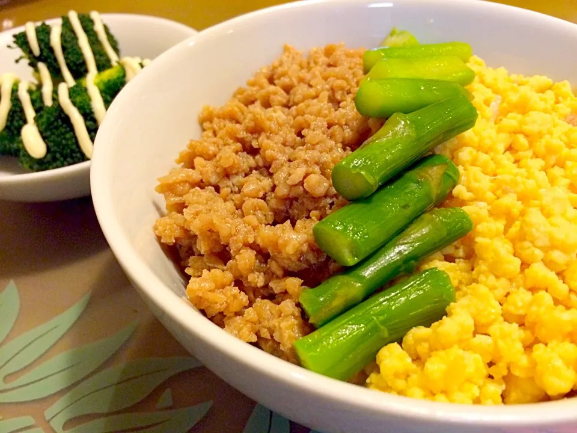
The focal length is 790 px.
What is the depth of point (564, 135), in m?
0.204
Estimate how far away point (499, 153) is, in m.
0.202
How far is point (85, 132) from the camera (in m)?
0.284
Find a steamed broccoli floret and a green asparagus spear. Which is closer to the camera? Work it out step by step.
Steamed broccoli floret: at (67, 49), depth ≈ 31.2 cm
Green asparagus spear: at (385, 264), depth ≈ 18.5 cm
Comparison: 18.5 < 31.2
Closer: green asparagus spear
